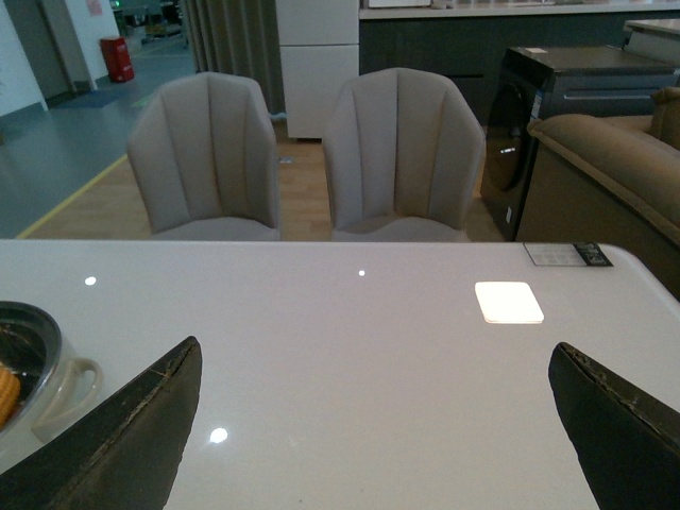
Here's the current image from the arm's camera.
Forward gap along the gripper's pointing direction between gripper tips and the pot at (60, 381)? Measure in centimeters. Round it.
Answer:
19 cm more.
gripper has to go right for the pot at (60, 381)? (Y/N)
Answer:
N.
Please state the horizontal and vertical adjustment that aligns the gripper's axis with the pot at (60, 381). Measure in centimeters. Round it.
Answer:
It's 26 cm to the left and 21 cm down.
